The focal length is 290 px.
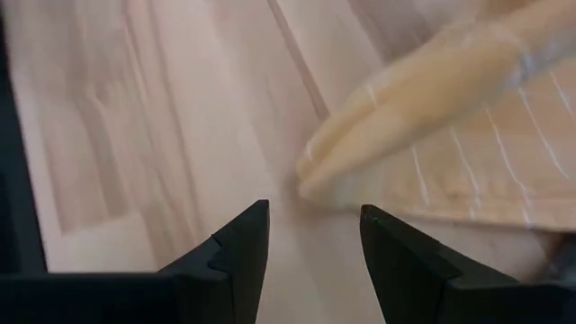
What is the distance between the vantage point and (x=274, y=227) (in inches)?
5.38

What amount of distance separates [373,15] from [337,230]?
0.147m

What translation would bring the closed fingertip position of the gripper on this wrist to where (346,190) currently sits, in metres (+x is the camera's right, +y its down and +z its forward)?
(0.019, -0.005, 0.038)

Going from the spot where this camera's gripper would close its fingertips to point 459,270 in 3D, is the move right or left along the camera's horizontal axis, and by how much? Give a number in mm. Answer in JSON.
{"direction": "right", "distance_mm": 25}

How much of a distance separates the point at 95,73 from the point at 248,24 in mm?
85

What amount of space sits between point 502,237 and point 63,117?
0.234 m

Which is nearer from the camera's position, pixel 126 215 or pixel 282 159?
pixel 126 215

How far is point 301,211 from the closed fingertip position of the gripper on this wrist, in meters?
0.033

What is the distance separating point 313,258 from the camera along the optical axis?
0.136 meters

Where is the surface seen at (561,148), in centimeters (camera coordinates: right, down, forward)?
(17.5, -0.9, 18.5)

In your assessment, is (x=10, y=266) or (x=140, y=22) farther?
(x=140, y=22)

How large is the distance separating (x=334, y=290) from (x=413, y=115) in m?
0.087

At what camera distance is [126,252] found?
0.393 ft

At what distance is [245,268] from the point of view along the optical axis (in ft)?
0.220

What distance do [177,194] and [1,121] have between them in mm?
82

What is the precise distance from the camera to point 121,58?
0.146 meters

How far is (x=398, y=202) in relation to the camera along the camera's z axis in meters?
0.154

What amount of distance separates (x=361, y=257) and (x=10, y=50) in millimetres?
193

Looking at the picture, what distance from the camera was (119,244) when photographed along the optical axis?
4.73 inches

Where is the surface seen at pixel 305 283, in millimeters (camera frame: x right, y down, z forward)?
(8, 54, 132)

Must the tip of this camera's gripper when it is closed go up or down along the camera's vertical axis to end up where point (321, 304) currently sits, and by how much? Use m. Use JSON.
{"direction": "down", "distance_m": 0.045}

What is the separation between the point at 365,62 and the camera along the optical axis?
181 millimetres

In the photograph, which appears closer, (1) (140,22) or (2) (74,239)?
(2) (74,239)

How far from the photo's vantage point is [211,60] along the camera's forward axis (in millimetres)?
157

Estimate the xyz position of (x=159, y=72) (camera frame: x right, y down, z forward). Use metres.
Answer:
(-0.066, -0.047, 0.148)
